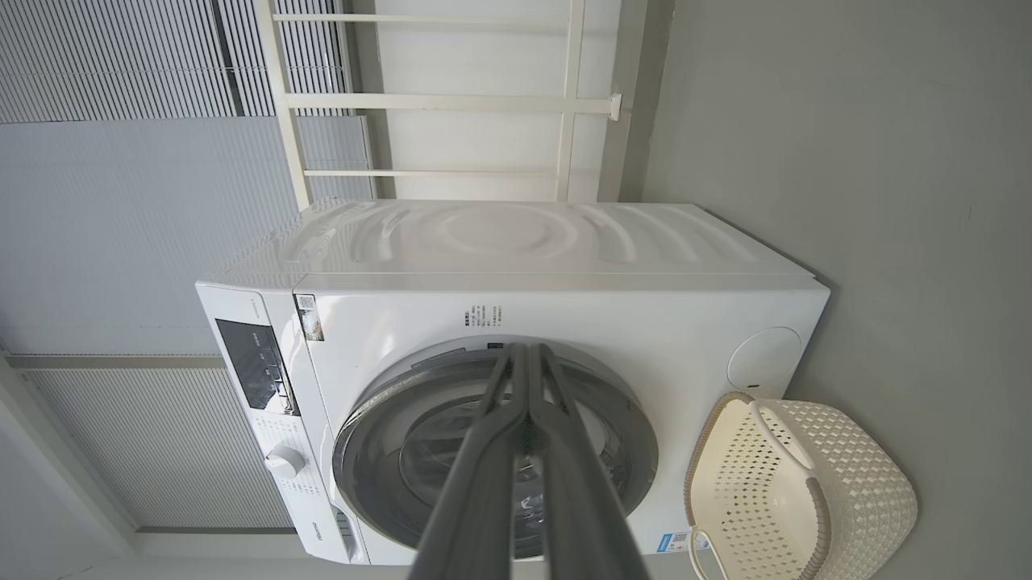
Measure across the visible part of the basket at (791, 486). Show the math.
True span ≈ 29.7 cm
Edge pixels: (684, 486), (911, 486)
Span in the image = 911 - 684 = 227 px
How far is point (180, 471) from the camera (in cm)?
181.3
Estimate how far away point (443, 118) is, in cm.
108.5
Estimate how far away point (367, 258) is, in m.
0.53
